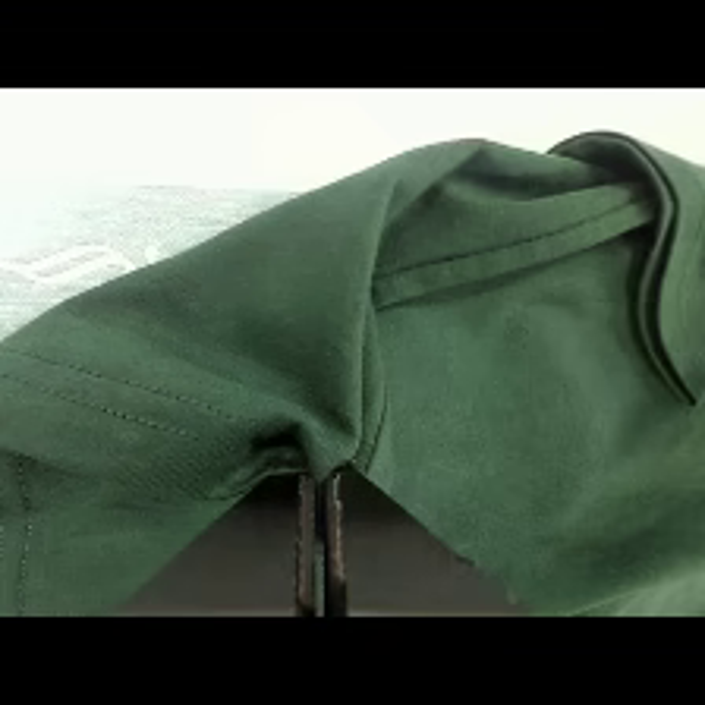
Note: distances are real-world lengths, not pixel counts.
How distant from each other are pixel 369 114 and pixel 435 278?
0.050 meters

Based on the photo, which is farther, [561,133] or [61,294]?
[561,133]

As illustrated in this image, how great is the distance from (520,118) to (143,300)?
139mm

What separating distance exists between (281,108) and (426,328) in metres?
0.075

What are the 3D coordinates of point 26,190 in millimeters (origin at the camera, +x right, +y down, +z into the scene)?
(-69, -40, 174)

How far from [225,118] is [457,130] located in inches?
2.96

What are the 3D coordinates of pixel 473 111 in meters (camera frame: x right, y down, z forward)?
(0.044, -0.077, 0.229)

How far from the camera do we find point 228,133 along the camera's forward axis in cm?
19.3

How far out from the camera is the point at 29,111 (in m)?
0.169

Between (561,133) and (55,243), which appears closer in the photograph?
(55,243)

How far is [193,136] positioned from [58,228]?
0.132 feet

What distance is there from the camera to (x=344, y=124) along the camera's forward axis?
209 mm

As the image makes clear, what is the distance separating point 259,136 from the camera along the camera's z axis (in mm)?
198

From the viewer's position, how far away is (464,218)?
0.217m

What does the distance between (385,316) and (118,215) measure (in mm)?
79

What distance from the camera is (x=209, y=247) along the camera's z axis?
0.575 feet

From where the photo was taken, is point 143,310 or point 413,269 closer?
point 143,310

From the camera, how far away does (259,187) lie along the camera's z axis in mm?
202

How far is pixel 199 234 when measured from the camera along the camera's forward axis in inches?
7.76

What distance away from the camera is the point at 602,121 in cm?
25.6

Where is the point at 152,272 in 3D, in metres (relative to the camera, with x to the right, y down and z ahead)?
(-0.040, -0.021, 0.170)
